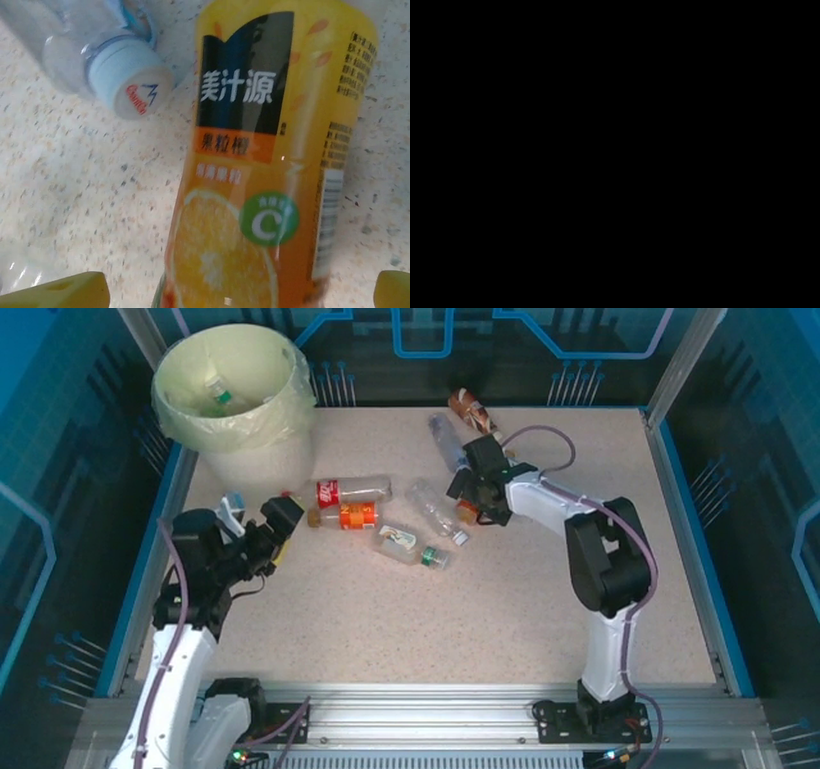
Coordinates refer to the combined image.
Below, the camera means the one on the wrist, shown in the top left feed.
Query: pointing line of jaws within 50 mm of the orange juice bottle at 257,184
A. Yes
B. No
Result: A
